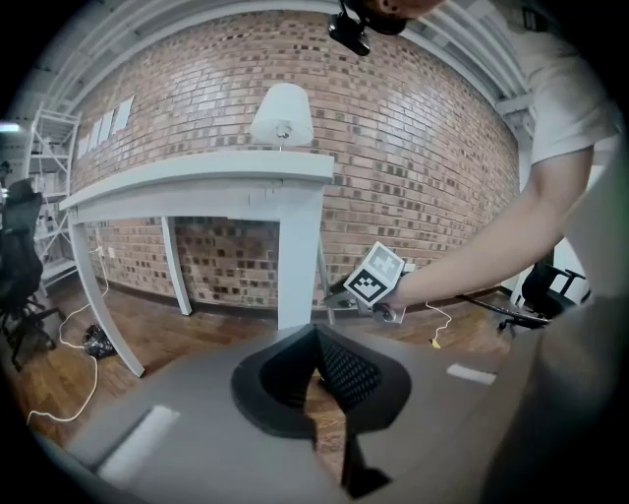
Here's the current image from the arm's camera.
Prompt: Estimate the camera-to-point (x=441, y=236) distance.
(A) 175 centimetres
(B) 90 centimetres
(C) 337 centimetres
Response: B

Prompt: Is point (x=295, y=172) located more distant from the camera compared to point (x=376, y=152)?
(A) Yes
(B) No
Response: B

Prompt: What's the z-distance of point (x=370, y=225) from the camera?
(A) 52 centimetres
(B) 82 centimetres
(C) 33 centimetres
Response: B

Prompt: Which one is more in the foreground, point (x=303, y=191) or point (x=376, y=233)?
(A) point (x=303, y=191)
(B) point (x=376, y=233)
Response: A

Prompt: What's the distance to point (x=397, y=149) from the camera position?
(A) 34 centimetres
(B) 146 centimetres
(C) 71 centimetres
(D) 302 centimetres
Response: C

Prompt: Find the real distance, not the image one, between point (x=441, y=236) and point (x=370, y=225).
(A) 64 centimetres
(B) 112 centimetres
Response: A

